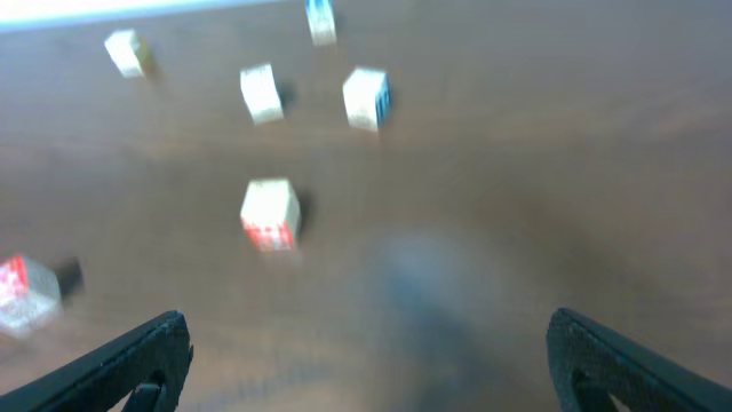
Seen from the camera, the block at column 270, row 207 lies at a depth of 24.5 cm.
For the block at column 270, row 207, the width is 3.9 cm.
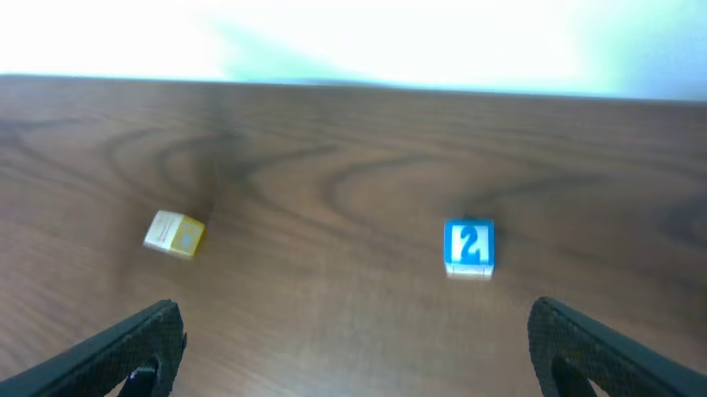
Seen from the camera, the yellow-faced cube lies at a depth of 30.1 cm.
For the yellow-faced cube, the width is 4.2 cm.
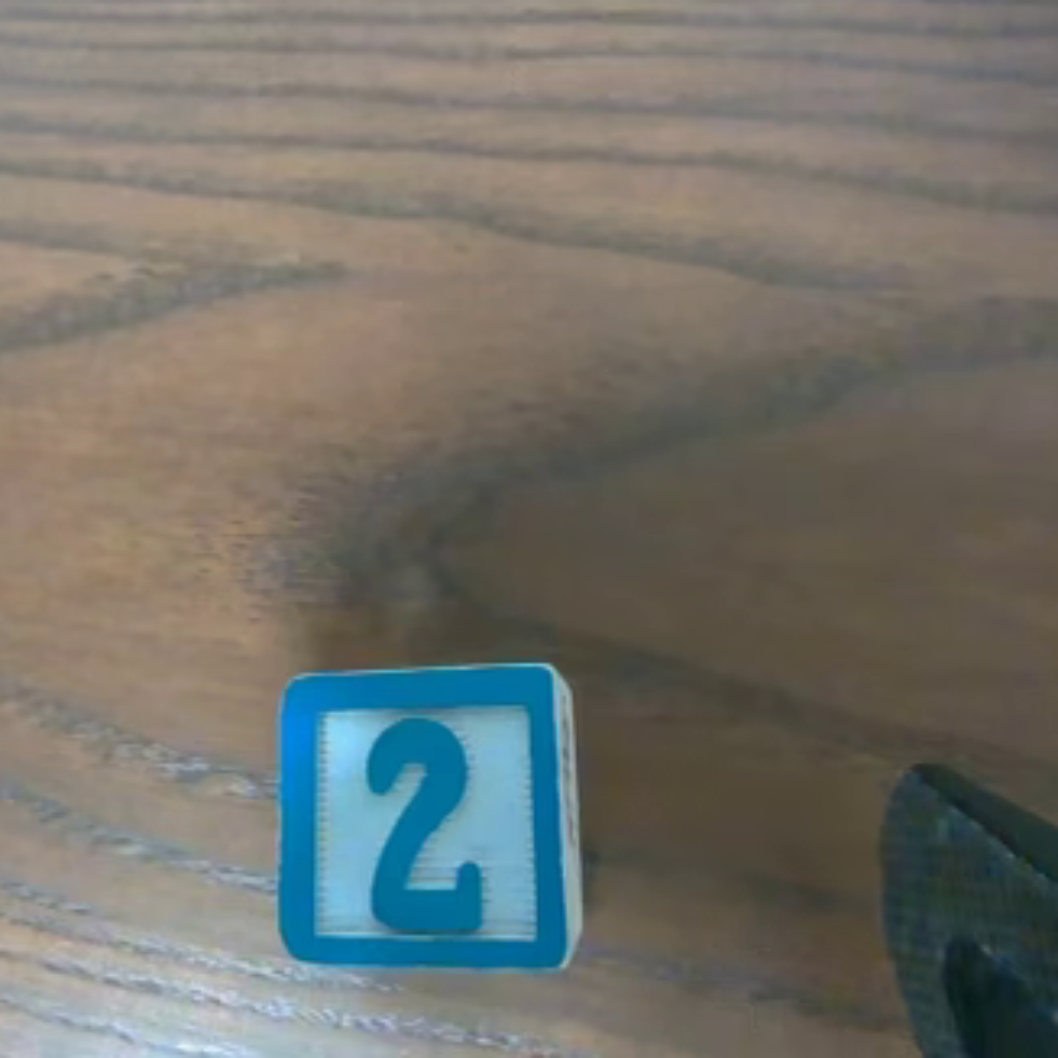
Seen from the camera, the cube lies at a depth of 10.8 cm.
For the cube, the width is 3.0 cm.
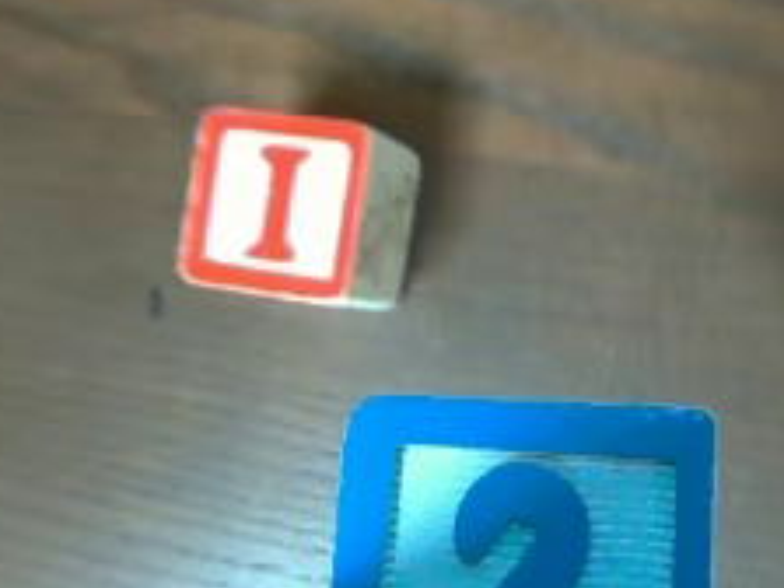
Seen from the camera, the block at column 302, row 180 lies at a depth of 18.6 cm.
